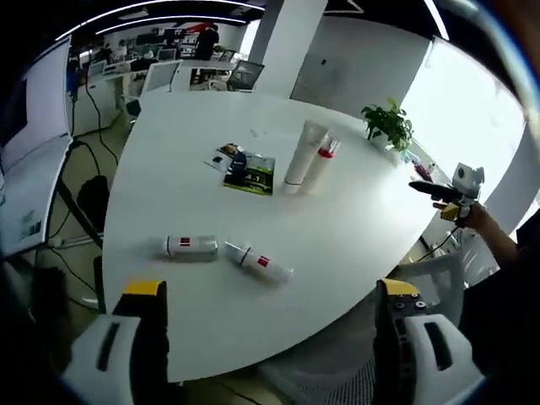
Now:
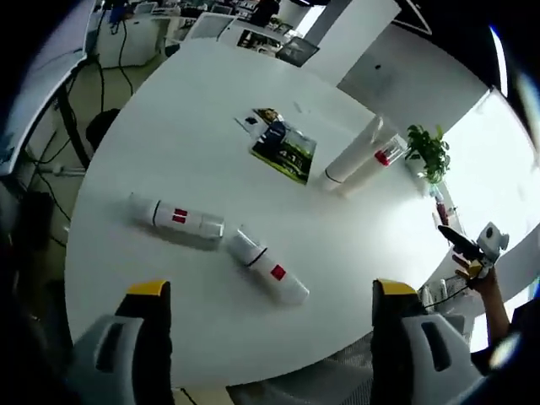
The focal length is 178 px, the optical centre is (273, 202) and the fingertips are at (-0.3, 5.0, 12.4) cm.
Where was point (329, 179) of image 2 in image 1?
[288, 184]
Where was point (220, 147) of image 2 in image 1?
[199, 187]
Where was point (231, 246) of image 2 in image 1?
[226, 253]
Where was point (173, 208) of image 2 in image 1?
[179, 238]
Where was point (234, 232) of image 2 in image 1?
[224, 244]
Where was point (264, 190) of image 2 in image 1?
[240, 209]
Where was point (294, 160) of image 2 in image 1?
[258, 180]
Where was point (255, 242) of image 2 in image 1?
[239, 247]
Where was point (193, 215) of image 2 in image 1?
[193, 240]
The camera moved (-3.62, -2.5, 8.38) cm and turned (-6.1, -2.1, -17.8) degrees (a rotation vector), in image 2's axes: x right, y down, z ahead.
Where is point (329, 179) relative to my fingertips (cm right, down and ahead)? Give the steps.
Match in image 1: (288, 184)
Lens distortion: too large to triangulate
Depth by eye ≈ 32.4 cm
Right of the camera ≈ 10.6 cm
Down from the camera ≈ -4.4 cm
From the fingertips = (right, down, depth) − fingertips = (10.6, -4.4, 32.4) − (-0.3, 5.0, 12.4) = (10.9, -9.4, 20.0) cm
Would the fingertips close on that exact spot? no
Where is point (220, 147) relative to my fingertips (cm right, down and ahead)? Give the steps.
Match in image 1: (199, 187)
Lens distortion: small
Corrected for the turn = (199, 187) rotated by (6.1, 2.1, 17.8) degrees = (216, 147)
Shift in x = 216 − 220 = -4 px, too small to triangulate
Depth by eye ≈ 28.3 cm
Right of the camera ≈ -9.0 cm
Down from the camera ≈ -9.4 cm
From the fingertips = (right, down, depth) − fingertips = (-9.0, -9.4, 28.3) − (-0.3, 5.0, 12.4) = (-8.7, -14.4, 15.9) cm
Would the fingertips close on that exact spot? no
